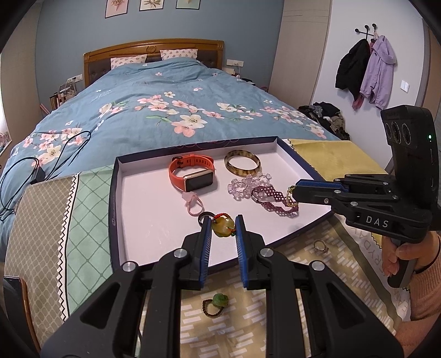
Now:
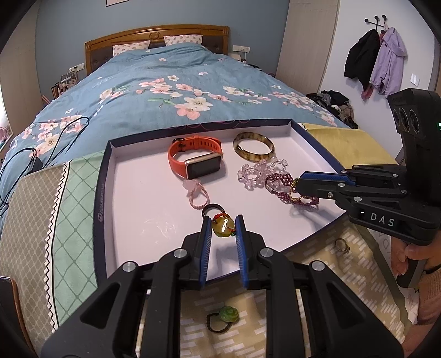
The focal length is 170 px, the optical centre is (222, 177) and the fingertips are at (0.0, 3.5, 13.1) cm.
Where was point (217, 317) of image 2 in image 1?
[211, 303]
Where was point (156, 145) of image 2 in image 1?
[158, 162]
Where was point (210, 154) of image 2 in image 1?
[204, 171]
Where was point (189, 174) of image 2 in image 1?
[187, 188]
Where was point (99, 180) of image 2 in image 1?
[111, 191]
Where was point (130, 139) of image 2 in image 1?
[135, 156]
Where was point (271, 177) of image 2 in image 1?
[256, 189]
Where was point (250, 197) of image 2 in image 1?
[238, 206]
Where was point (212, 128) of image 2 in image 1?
[206, 147]
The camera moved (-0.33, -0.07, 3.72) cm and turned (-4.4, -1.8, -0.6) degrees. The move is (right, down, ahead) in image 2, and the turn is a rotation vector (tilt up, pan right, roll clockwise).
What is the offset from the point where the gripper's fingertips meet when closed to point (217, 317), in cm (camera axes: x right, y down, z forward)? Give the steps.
Same point in image 1: (211, 303)
Lens distortion: too large to triangulate
Estimated depth ~ 9.7 cm
Right of the camera ~ -0.4 cm
Down from the camera ~ 10.7 cm
From the fingertips = (right, down, depth) - fingertips = (-0.4, 10.7, 9.7) - (0.0, 3.5, 13.1) = (-0.4, 7.2, -3.4) cm
Between the fingers? no
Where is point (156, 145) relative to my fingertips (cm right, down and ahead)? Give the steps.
Same point in image 1: (158, 162)
Lens distortion: small
Without the rotation = (158, 162) rotated by (4.4, 1.8, 0.6) degrees = (164, 148)
Disparity in x = 164 - 156 = 8 px, too small to triangulate
Estimated depth ~ 21.3 cm
Right of the camera ~ -8.7 cm
Down from the camera ~ -4.3 cm
From the fingertips = (right, down, depth) - fingertips = (-8.7, -4.3, 21.3) - (0.0, 3.5, 13.1) = (-8.7, -7.8, 8.2) cm
Between the fingers? no
